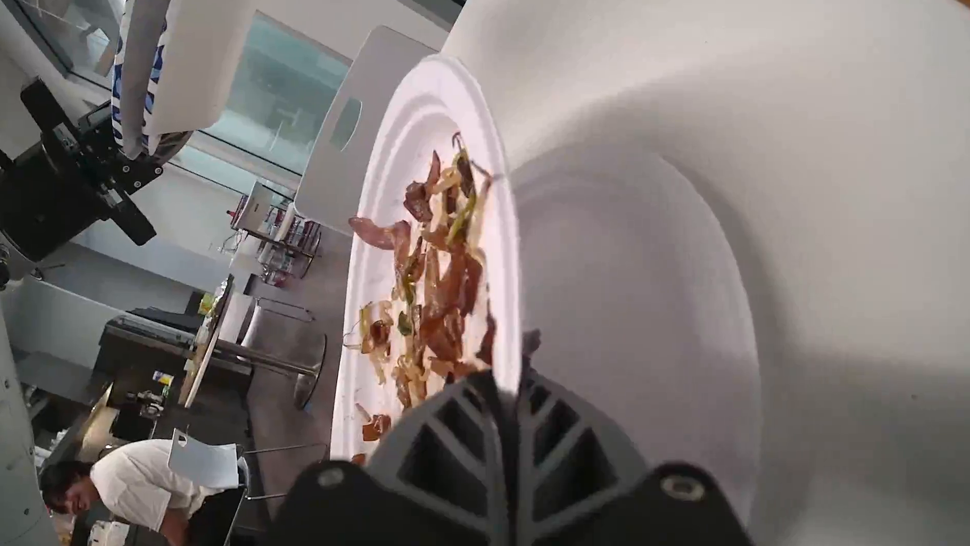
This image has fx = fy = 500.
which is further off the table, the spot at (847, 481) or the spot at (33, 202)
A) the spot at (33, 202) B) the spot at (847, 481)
A)
